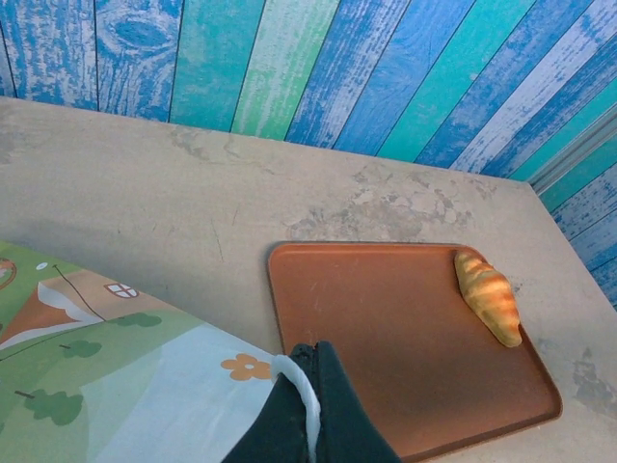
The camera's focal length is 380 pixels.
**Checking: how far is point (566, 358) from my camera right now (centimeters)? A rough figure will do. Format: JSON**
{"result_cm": 57}

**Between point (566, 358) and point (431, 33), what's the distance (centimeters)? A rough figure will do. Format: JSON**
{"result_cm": 53}

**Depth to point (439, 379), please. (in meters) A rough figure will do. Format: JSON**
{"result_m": 0.46}

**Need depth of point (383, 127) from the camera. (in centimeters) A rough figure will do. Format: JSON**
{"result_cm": 68}

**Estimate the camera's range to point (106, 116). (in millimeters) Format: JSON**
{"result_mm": 515}

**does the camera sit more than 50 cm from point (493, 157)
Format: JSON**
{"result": true}

